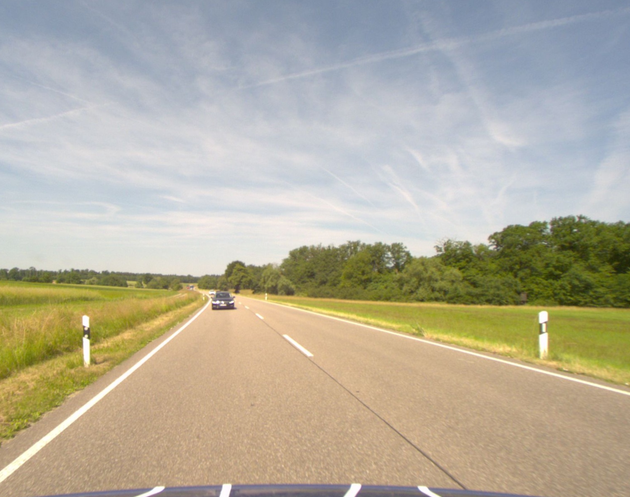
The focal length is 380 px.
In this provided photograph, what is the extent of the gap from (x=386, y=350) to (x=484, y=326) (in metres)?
22.0

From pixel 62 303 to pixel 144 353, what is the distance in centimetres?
2124

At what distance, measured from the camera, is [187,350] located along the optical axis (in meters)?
9.98

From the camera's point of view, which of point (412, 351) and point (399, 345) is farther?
point (399, 345)

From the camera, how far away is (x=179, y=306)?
33.2 metres

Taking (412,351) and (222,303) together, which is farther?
(222,303)

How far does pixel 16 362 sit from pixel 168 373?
320 cm

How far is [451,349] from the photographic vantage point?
437 inches

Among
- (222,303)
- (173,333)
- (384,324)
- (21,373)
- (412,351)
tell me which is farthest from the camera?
(222,303)

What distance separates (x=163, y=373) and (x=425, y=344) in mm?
7797

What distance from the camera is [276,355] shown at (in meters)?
9.28

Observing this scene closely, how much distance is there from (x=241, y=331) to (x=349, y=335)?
4.06m

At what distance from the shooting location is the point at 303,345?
35.6 ft

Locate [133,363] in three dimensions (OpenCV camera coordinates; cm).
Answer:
(-424, 267, 807)

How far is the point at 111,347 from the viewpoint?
10.3m

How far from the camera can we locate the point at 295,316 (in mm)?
22579

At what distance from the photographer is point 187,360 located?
8607mm

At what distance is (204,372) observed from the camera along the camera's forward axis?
728 centimetres

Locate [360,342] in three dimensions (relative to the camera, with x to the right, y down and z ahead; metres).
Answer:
(1.31, 2.90, 12.02)

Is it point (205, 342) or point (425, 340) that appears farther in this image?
point (425, 340)

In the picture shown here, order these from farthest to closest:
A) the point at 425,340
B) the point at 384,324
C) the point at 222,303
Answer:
the point at 222,303 → the point at 384,324 → the point at 425,340

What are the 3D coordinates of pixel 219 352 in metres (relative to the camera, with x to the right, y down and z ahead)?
(-2.49, 2.74, 9.59)

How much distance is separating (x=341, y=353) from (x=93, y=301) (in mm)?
29529
